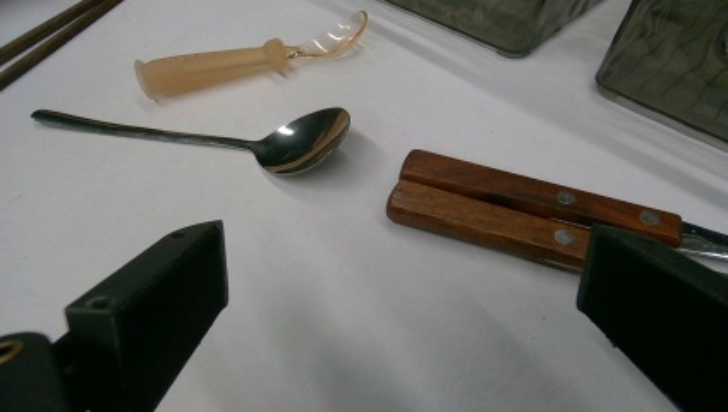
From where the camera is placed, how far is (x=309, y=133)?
0.155 meters

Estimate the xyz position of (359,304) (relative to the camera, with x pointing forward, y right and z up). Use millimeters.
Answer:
(126, -1, -33)

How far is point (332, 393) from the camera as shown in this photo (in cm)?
11.1

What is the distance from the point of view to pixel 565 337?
0.114 m

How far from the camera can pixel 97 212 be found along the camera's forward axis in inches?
6.35

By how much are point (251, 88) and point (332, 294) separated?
0.131m

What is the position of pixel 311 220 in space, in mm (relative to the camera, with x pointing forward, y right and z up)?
(148, -21, -6)

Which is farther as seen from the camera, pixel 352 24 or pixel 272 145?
pixel 352 24

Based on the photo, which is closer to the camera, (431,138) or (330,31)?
(431,138)

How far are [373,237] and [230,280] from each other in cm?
5.4

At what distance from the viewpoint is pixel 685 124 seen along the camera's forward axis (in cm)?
15.8

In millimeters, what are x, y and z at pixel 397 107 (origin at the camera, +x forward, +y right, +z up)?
(183, 17, 48)

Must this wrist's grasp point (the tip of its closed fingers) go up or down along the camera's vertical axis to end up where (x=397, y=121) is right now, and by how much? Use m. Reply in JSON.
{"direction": "up", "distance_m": 0.047}

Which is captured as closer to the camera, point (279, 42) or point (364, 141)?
point (364, 141)

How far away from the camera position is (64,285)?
0.462 feet

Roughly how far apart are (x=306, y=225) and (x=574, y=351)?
9.9 centimetres

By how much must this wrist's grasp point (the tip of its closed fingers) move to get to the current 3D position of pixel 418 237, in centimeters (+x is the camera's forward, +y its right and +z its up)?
(2.7, 1.1, -0.5)

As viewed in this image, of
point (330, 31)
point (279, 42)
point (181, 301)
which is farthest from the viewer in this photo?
point (330, 31)

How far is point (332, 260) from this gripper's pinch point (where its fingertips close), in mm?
34

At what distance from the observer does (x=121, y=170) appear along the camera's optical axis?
175 millimetres

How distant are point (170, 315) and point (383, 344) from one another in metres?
0.071

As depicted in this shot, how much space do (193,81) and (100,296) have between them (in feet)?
0.573

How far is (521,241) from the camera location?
12.6cm

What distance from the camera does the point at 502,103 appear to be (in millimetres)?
178

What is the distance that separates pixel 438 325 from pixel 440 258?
0.024 metres

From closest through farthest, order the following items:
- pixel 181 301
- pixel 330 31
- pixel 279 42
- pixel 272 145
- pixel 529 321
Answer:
pixel 181 301 < pixel 529 321 < pixel 272 145 < pixel 279 42 < pixel 330 31

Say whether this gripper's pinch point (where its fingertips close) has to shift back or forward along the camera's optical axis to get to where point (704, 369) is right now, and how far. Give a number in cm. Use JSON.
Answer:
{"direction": "back", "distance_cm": 5.1}
